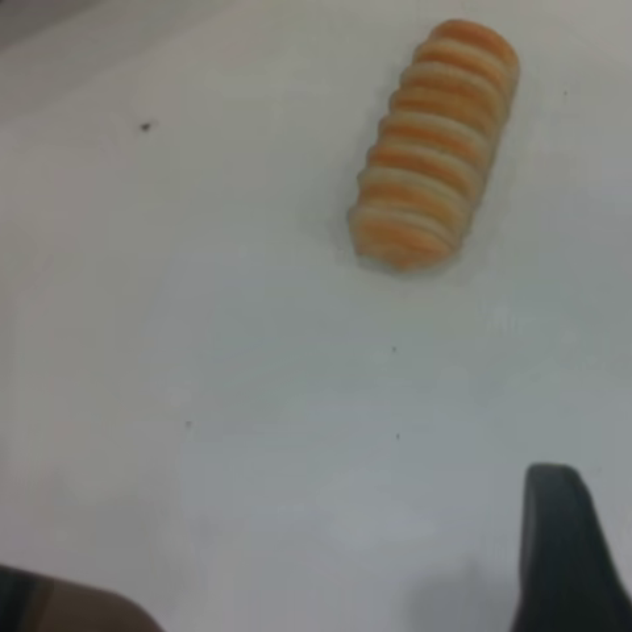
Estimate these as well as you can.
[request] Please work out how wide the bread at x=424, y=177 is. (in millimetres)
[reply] 62 millimetres
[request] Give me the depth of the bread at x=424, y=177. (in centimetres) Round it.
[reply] 40 centimetres
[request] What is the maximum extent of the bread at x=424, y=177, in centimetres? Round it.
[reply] 14 centimetres
